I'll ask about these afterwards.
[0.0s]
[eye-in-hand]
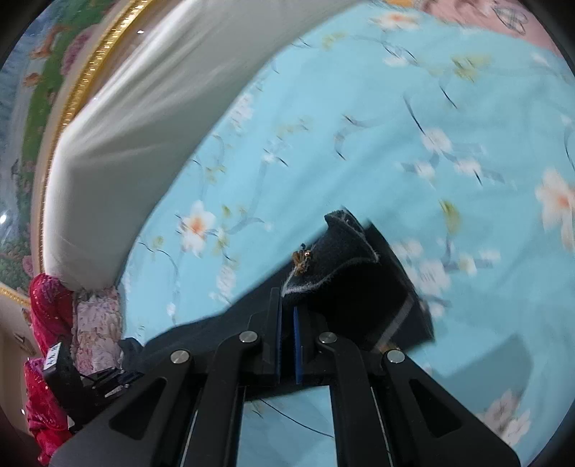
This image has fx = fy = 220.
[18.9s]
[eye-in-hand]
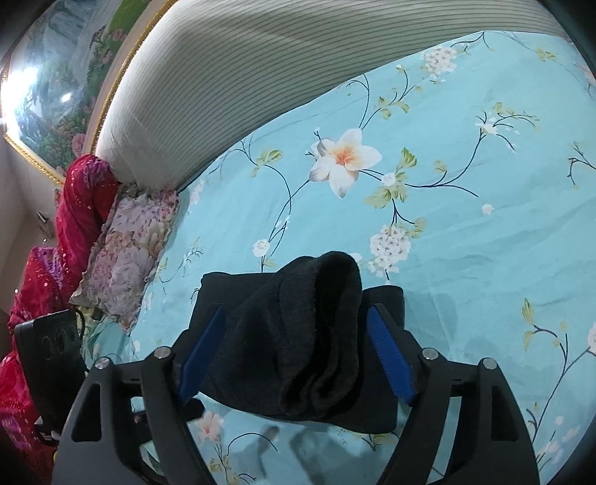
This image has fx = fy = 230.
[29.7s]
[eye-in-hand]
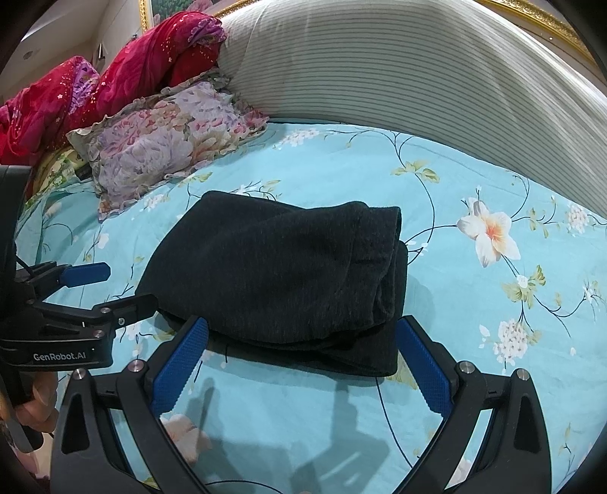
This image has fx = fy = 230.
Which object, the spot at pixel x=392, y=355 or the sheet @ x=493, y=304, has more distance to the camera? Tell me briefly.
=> The sheet @ x=493, y=304, I'd say.
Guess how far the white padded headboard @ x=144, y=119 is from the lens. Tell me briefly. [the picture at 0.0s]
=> I'd estimate 350 millimeters.
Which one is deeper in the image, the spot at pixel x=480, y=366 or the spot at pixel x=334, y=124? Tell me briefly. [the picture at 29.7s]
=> The spot at pixel x=334, y=124.
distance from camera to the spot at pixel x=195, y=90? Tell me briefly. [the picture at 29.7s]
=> 414 millimeters.
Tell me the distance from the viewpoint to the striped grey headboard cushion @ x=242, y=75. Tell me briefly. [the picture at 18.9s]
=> I'd estimate 319 millimeters.
